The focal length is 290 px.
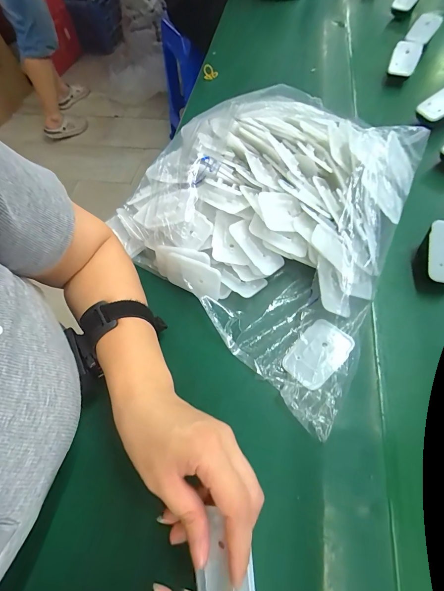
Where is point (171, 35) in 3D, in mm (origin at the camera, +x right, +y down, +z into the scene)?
(-183, -944, 1039)

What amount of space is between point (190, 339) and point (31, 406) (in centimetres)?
16.5

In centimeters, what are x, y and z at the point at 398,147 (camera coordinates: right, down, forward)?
(19.6, -16.4, 31.7)

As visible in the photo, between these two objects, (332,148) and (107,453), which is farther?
(332,148)

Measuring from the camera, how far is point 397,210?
31.0 centimetres

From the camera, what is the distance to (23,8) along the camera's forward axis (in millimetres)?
1097

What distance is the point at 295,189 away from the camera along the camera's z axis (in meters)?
0.314

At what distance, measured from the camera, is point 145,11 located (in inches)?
52.08

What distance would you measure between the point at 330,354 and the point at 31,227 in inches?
10.92

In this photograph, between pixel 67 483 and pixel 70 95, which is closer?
pixel 67 483

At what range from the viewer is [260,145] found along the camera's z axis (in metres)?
0.339

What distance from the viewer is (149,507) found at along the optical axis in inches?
10.38

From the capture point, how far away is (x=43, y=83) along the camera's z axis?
138.5 cm

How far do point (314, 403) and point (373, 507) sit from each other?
0.278 feet

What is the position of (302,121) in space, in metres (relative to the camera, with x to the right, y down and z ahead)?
(0.095, -0.207, 0.339)

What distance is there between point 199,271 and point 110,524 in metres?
0.247

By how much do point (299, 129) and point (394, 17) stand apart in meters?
0.451

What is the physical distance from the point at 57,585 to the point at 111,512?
0.179 feet

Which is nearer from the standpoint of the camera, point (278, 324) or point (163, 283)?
point (278, 324)

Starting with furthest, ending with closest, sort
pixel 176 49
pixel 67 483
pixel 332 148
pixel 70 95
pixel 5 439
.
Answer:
1. pixel 70 95
2. pixel 176 49
3. pixel 332 148
4. pixel 67 483
5. pixel 5 439

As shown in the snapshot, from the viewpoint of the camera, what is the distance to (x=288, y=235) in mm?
310

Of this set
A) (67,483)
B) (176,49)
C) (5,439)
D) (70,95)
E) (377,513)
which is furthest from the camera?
(70,95)

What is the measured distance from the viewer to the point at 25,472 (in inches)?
6.59
